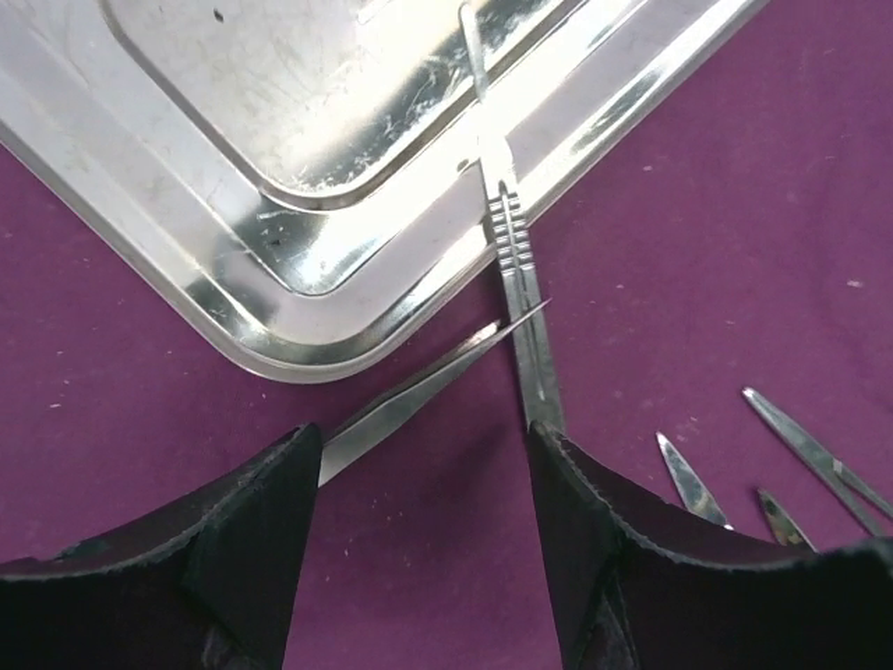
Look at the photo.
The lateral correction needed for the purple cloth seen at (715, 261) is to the right.
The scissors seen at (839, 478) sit 0.146 meters from the gripper's fingertips.
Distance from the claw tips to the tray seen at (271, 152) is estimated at 0.086 meters.
